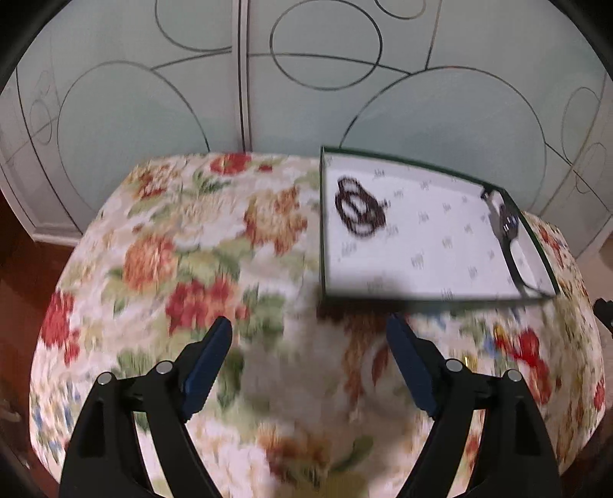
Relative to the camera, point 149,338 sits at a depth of 15 centimeters.
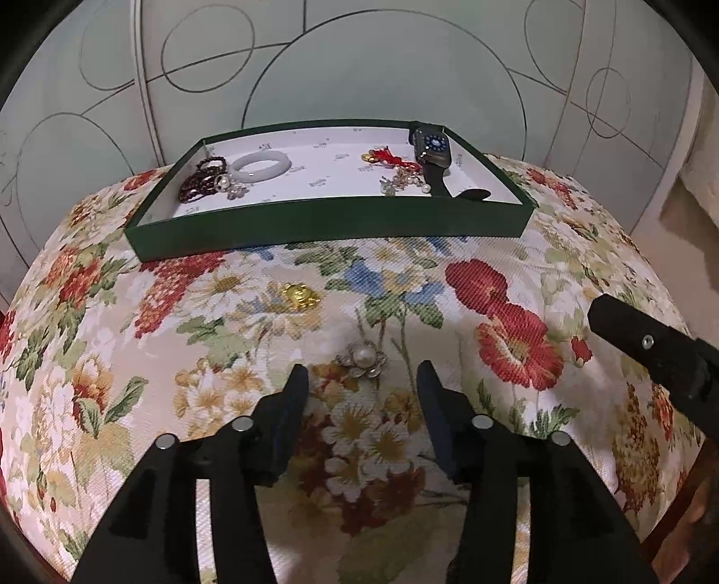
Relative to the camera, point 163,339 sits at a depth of 13 centimeters.
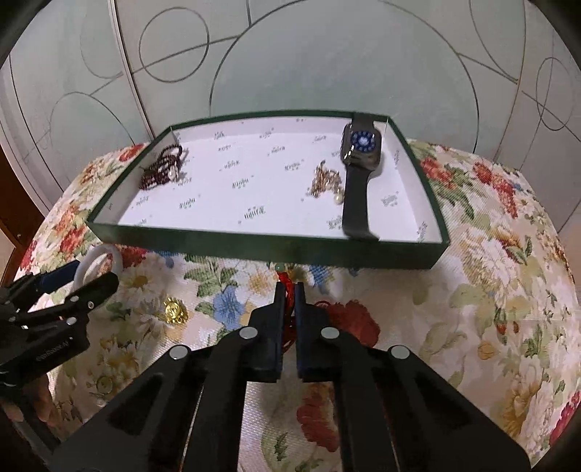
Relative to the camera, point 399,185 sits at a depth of 21 centimeters.
